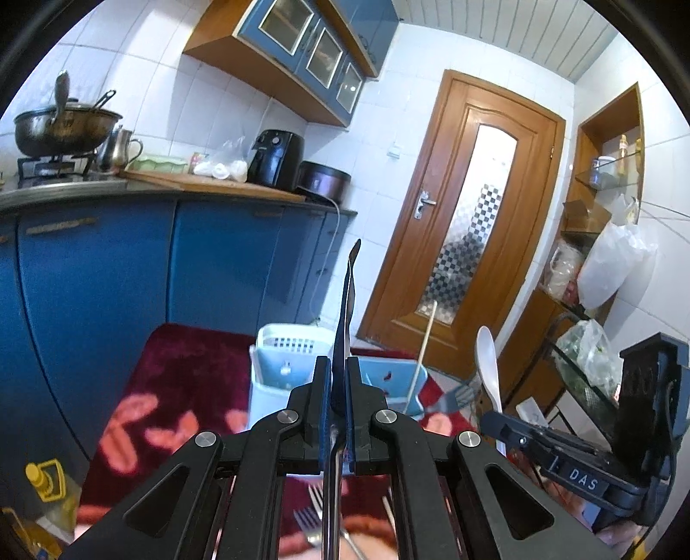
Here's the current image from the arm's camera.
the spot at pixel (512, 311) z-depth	1.41 metres
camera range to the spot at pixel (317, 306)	1.73 metres
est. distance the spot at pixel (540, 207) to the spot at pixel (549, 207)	0.07 metres
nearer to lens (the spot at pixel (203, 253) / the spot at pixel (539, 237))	the spot at pixel (203, 253)
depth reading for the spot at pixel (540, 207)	1.20 metres
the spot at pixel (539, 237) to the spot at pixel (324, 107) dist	1.44 metres
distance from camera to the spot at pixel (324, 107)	1.16 metres
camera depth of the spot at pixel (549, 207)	1.17 metres
